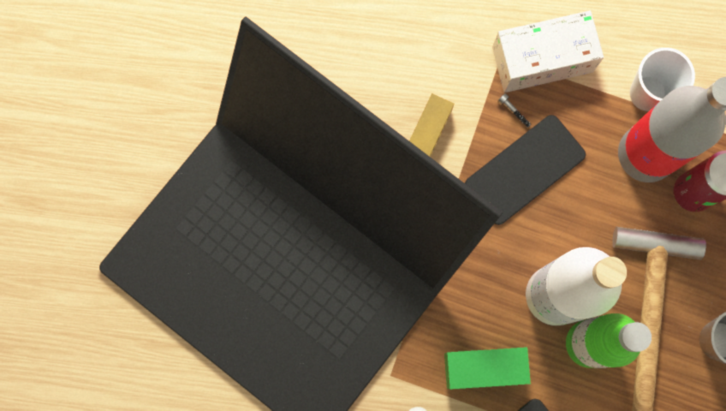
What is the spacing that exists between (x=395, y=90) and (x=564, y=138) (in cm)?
22.7

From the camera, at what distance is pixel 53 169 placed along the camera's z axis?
135.5cm

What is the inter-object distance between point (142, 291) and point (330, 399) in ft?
0.884

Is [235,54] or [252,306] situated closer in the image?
[235,54]

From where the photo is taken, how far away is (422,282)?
1316 millimetres

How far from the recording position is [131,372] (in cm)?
131.4

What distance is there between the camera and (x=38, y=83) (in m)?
1.373

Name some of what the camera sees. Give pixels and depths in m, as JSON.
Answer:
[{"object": "hammer", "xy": [653, 296], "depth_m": 1.303}]

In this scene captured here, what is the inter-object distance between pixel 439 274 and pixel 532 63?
0.286 metres

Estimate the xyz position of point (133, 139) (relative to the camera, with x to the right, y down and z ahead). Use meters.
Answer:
(-0.296, -0.086, 1.361)

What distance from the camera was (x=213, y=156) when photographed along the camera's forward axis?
1345 mm

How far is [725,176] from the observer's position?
1.217 metres

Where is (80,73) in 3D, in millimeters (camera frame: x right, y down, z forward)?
(-367, -172, 1375)

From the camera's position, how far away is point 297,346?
130.7 centimetres

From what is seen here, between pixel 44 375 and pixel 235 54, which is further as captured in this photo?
pixel 44 375

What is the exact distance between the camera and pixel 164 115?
1366mm

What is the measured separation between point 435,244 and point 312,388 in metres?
0.239
